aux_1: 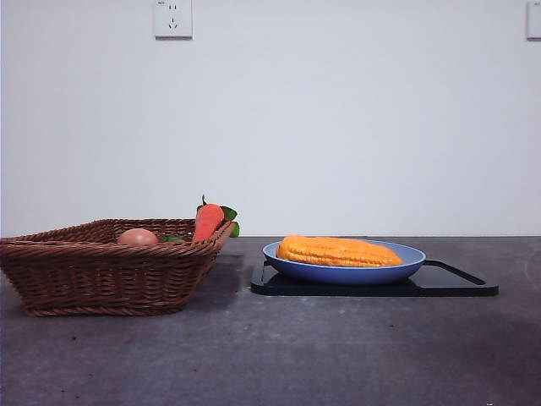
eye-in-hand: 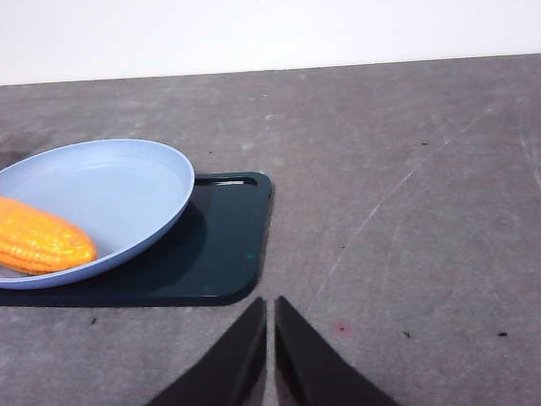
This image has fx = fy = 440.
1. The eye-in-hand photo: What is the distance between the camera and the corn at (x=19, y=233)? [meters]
0.30
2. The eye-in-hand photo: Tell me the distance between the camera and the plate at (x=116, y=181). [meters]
0.42
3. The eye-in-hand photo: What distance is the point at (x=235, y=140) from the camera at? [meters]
0.50
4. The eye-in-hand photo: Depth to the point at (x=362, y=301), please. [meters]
0.28
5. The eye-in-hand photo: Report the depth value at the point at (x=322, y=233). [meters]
0.34
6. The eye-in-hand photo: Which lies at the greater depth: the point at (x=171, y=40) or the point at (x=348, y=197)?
point at (x=171, y=40)
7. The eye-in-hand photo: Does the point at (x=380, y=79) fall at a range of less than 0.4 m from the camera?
No
